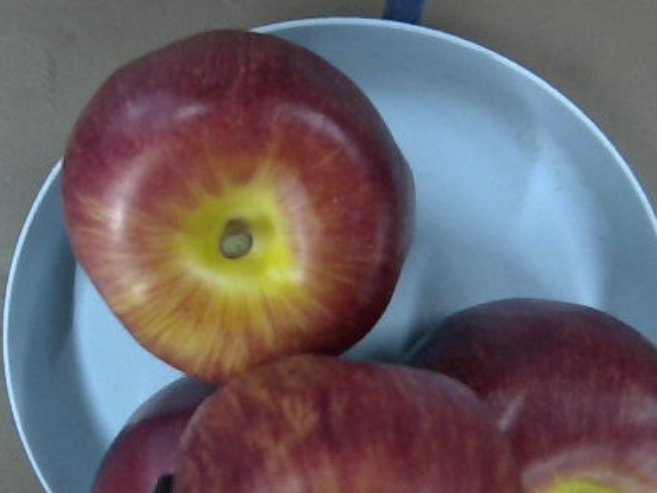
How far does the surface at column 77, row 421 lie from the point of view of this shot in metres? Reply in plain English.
Approximately 0.230 m.
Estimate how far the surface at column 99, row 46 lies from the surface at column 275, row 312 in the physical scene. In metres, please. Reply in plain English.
My estimate is 0.102 m.
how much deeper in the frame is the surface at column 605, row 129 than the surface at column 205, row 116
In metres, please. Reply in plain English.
That's about 0.073 m.
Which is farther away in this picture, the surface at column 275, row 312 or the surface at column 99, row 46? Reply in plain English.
the surface at column 99, row 46
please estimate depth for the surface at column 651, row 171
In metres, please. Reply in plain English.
Estimated at 0.223 m.
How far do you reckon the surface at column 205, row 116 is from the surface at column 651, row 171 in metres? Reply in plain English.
Best guess: 0.136 m.
